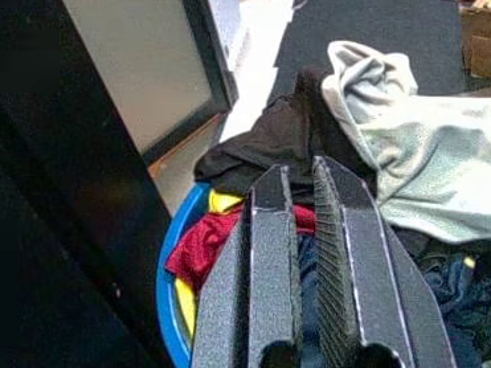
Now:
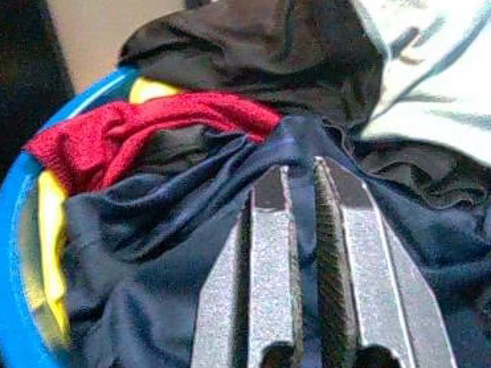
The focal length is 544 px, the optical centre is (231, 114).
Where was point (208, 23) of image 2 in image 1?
[253, 149]
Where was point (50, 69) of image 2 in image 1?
[153, 195]
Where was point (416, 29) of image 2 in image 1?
[395, 157]
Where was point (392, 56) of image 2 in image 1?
[381, 171]
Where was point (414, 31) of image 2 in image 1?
[394, 158]
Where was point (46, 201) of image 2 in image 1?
[183, 297]
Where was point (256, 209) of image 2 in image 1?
on the gripper
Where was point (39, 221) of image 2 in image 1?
[182, 311]
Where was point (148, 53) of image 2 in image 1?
[218, 175]
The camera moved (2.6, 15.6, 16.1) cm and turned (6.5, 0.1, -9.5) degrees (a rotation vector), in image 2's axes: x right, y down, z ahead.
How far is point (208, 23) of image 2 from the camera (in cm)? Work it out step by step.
In image 1: (253, 149)
Lens distortion: small
Corrected for the turn = (253, 149) rotated by (-6.5, -0.1, 9.5) degrees = (241, 215)
Disparity in y = 215 - 23 = 192 px
Pixels from centre = 215 - 114 = 101 px
Depth = (focal length * move down - pixels from centre * move ahead) / disparity = (544 * 15.6 - 101 * 16.1) / 192 = (8486.4 - 1626.1) / 192 = 6860.3 / 192 = 35.7 cm
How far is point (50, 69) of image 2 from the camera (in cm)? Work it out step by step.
In image 1: (153, 195)
Lens distortion: small
Corrected for the turn = (153, 195) rotated by (-6.5, -0.1, 9.5) degrees = (133, 245)
Disparity in y = 245 - 69 = 176 px
Pixels from centre = 245 - 114 = 131 px
Depth = (focal length * move down - pixels from centre * move ahead) / disparity = (544 * 15.6 - 131 * 16.1) / 176 = (8486.4 - 2109.1) / 176 = 6377.3 / 176 = 36.2 cm
